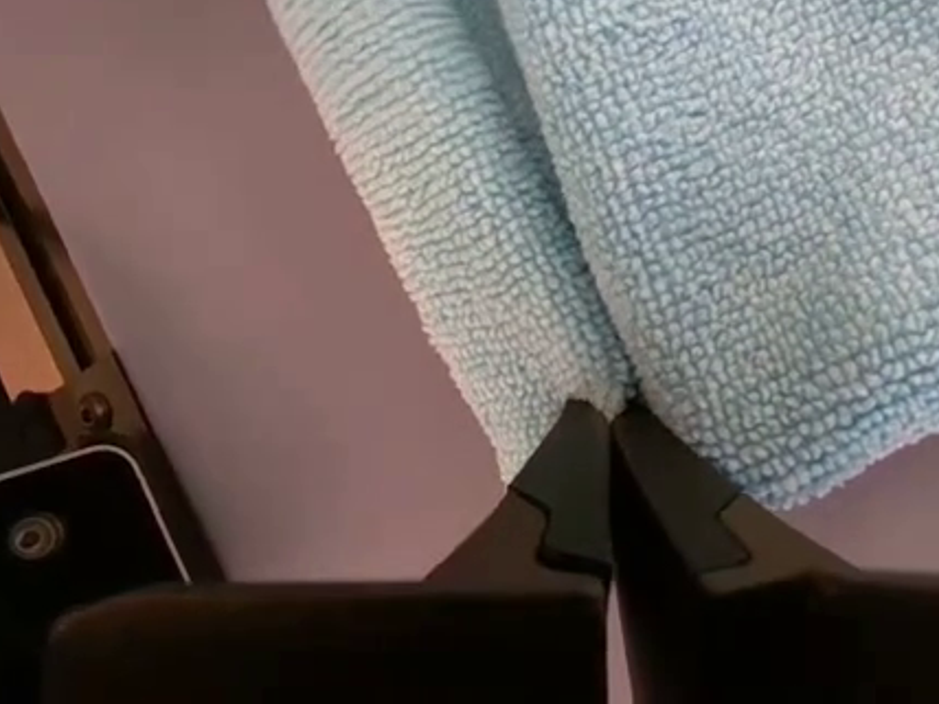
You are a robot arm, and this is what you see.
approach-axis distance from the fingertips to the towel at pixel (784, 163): 1.7cm
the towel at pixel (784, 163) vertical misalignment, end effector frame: up: 3.8cm
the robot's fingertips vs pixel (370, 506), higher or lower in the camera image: higher
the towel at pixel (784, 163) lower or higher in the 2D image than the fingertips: higher
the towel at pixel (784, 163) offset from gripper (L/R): right: 3.0cm
